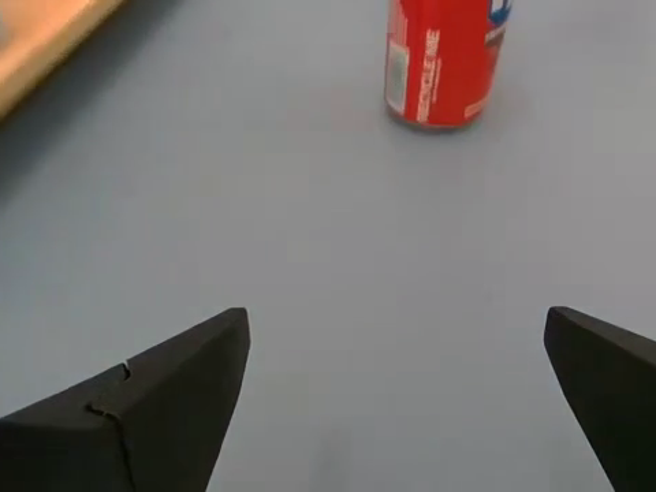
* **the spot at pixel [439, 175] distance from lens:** 10 in
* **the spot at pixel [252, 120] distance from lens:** 12 in
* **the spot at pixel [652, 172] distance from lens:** 10 in
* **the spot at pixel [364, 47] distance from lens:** 14 in
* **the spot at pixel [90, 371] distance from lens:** 8 in
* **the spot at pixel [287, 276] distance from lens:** 9 in
